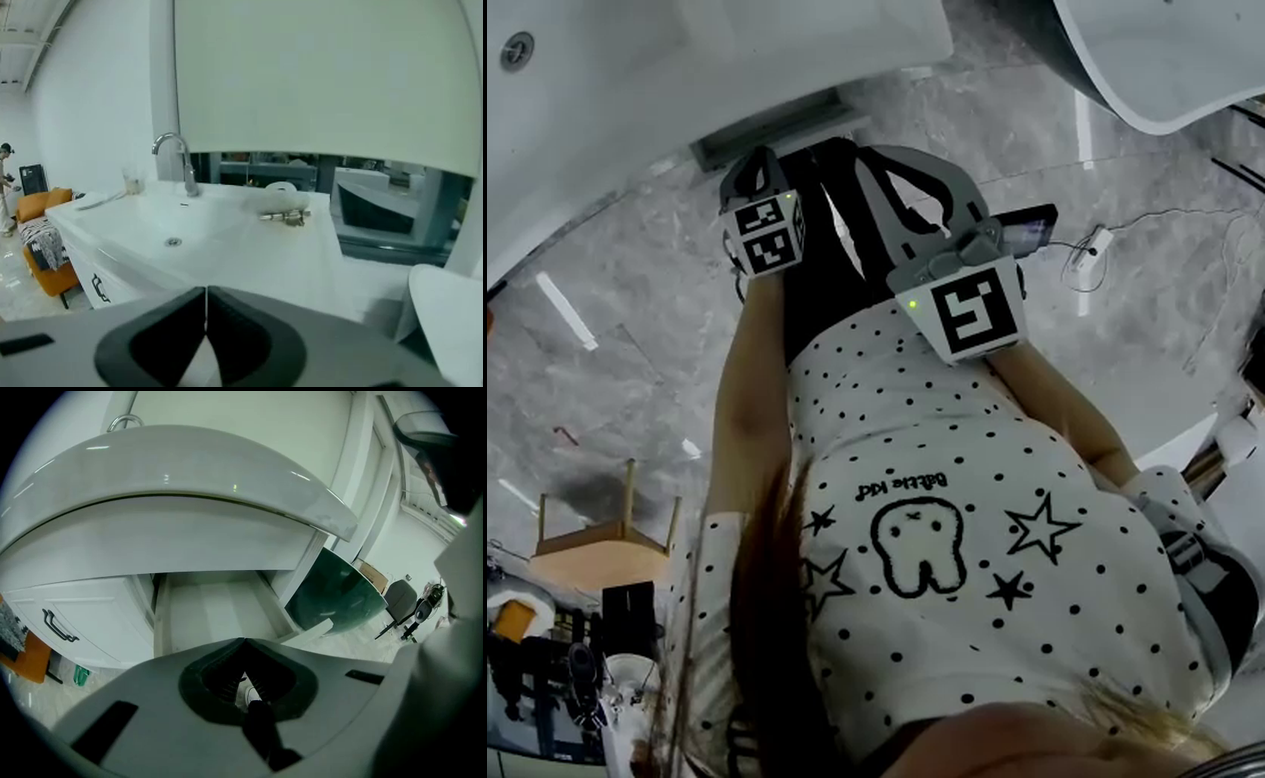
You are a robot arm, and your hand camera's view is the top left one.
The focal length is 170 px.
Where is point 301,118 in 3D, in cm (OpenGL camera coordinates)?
(25.7, 31.5, -70.0)

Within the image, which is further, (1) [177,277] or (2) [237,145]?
(2) [237,145]

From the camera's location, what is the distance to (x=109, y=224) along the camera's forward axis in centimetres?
55.8

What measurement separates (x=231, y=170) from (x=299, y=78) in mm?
951

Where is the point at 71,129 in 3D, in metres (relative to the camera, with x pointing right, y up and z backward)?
(-1.510, 0.614, -1.052)

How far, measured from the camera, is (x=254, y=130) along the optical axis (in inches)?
30.65

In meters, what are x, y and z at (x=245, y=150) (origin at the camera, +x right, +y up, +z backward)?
(0.019, 0.207, -0.818)

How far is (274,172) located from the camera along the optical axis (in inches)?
53.84

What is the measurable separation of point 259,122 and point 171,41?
715 millimetres

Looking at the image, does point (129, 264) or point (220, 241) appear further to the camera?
point (220, 241)

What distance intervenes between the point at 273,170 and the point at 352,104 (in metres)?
0.793

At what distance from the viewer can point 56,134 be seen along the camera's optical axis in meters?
1.222

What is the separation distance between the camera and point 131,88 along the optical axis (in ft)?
2.370

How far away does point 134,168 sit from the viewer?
0.751m

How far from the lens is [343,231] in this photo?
1093 millimetres

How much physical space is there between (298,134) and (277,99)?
0.181 metres

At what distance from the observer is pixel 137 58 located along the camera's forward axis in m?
0.662

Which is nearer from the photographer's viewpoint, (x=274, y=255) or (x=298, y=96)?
(x=274, y=255)

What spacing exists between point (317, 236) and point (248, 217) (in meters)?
0.216

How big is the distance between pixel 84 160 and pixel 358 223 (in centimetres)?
226.5

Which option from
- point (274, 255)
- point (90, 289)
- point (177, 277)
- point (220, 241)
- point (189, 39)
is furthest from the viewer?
point (189, 39)

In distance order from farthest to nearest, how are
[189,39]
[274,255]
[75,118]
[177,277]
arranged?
1. [75,118]
2. [189,39]
3. [274,255]
4. [177,277]

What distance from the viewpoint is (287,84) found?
26.59 inches
